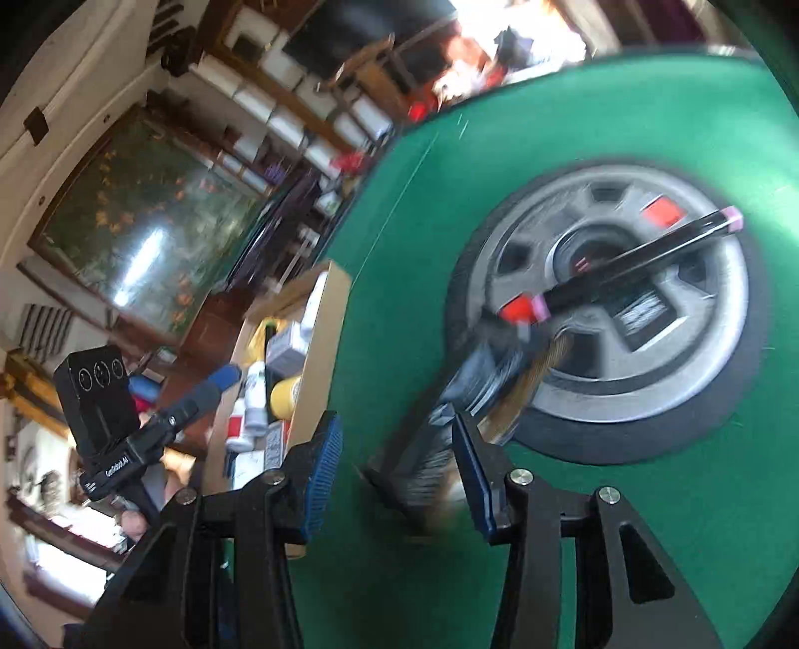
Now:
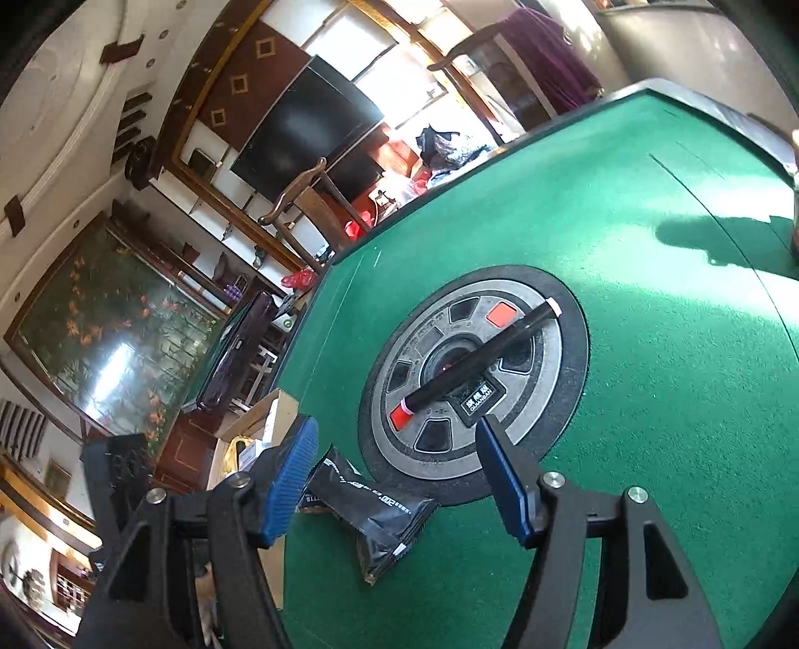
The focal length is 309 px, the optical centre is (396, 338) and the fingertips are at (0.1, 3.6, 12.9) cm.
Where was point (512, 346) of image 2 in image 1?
[686, 254]
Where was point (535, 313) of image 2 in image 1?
[718, 222]
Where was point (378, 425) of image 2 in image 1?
[481, 319]
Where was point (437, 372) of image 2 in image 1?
[574, 264]
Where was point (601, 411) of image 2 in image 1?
[795, 376]
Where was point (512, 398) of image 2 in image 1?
[692, 325]
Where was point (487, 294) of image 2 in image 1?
[640, 181]
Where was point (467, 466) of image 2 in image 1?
[628, 409]
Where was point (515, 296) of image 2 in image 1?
[679, 194]
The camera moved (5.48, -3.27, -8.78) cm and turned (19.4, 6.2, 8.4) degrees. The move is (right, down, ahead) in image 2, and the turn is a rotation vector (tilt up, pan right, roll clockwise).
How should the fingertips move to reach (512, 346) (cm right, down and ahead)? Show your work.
Match in image 1: (686, 254)
Lens distortion: too large to triangulate
Depth: about 22.4 cm
Right of the camera: about 8.8 cm
Down from the camera: about 0.6 cm
Offset = (right, down, depth) - fingertips = (8.8, 0.6, 22.4) - (0.1, 3.6, 12.9) = (8.7, -3.0, 9.5) cm
Would the fingertips close on that exact spot? no
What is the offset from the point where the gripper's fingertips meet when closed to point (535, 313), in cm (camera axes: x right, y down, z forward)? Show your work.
Match in image 1: (718, 222)
Lens distortion: too large to triangulate
Depth: about 21.5 cm
Right of the camera: about 10.4 cm
Down from the camera: about -1.9 cm
Offset = (right, down, depth) - fingertips = (10.4, -1.9, 21.5) - (0.1, 3.6, 12.9) = (10.3, -5.5, 8.6) cm
Would the fingertips close on that exact spot? no
